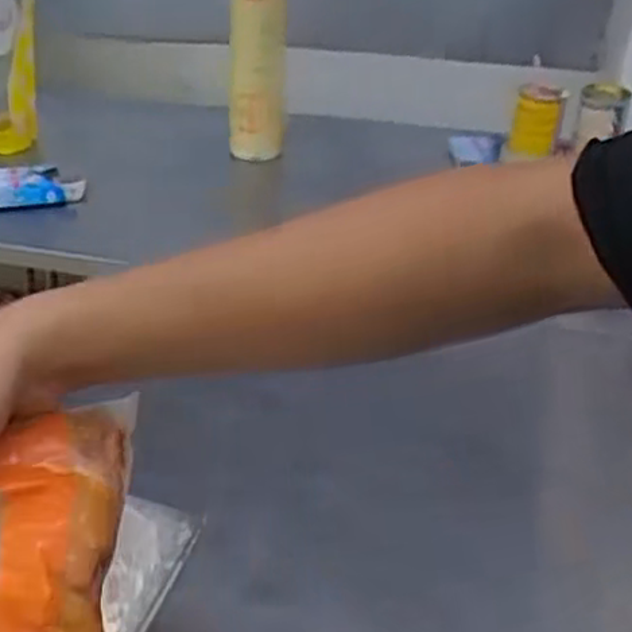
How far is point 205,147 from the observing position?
1.72 meters

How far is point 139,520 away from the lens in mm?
590

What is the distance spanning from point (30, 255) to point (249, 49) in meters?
0.50

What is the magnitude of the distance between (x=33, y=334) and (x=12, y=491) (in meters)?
0.07

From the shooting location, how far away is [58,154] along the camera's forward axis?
151.2 cm

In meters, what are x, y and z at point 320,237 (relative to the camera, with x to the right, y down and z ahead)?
(0.001, -0.034, 0.376)

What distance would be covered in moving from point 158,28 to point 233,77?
1250 millimetres

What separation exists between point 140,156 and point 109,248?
0.728 ft

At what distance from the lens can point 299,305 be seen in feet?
1.23

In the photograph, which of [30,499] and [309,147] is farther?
[309,147]

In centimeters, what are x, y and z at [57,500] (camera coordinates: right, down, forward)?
(-10.8, 7.7, 35.3)

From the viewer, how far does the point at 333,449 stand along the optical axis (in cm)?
83.4

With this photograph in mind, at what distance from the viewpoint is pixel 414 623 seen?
29.25 inches

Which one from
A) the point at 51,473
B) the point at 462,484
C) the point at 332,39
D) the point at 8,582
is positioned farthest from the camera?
the point at 332,39

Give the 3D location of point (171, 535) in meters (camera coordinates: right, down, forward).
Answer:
(-0.094, 0.144, 0.561)

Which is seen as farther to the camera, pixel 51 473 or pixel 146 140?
pixel 146 140

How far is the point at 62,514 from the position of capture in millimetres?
350

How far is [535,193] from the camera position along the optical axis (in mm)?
382

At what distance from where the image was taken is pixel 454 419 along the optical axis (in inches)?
33.72

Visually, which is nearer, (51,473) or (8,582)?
(8,582)

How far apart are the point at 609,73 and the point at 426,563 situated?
137.3 centimetres

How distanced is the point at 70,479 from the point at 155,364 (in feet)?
0.20

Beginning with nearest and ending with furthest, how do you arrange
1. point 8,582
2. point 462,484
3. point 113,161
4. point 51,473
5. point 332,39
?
1. point 8,582
2. point 51,473
3. point 462,484
4. point 113,161
5. point 332,39
